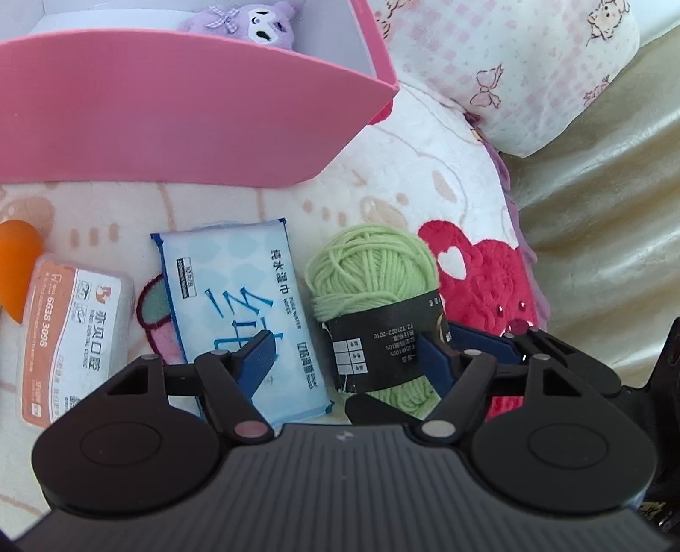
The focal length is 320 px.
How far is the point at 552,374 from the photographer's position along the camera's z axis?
0.078 meters

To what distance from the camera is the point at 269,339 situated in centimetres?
12.8

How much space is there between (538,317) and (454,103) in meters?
0.307

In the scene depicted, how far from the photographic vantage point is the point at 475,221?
314 millimetres

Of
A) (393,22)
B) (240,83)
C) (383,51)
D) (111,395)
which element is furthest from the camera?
(393,22)

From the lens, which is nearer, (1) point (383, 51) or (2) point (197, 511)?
(2) point (197, 511)

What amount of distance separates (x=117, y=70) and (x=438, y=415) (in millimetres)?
154

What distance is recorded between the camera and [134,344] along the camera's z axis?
144 millimetres

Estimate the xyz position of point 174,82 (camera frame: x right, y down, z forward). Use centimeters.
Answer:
(-6.7, -7.7, 9.7)

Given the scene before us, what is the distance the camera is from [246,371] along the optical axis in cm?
10.5

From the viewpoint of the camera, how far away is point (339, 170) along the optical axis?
0.789 ft

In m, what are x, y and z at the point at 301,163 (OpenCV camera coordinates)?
(-0.023, -0.067, 0.182)

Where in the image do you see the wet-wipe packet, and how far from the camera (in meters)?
(242, 306), 0.162 meters

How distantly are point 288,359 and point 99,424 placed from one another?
0.115m

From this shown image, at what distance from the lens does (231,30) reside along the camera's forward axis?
183mm

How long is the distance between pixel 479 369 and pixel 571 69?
0.486 meters

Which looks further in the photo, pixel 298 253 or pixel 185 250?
pixel 298 253

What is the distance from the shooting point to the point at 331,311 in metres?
0.163
